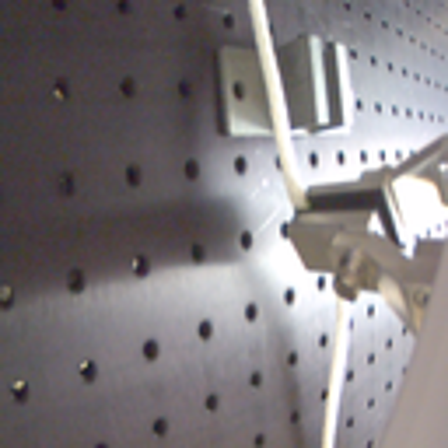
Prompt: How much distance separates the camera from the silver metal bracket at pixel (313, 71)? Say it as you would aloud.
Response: Fourteen centimetres.

